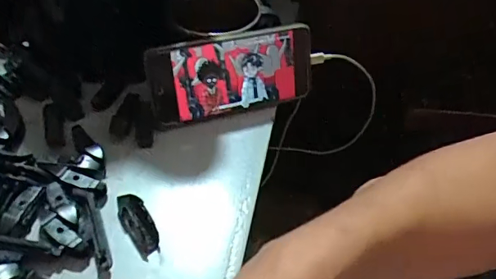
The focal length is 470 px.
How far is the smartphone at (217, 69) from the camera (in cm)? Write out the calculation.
Opposite edges: (150, 91), (310, 58)
Real size across the line of sight ≈ 15.4 cm
Apparent size = √((310 − 150)² + (91 − 58)²) = 163 px
Distance from the camera = focal length × real size / apparent size = 470 × 15.4 / 163 = 44.4 cm
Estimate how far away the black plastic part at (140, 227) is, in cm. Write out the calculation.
Opposite edges: (122, 195), (153, 252)
Real size across the line of sight ≈ 5.0 cm
Apparent size = √((153 − 122)² + (252 − 195)²) = 65 px
Distance from the camera = focal length × real size / apparent size = 470 × 5.0 / 65 = 36.2 cm
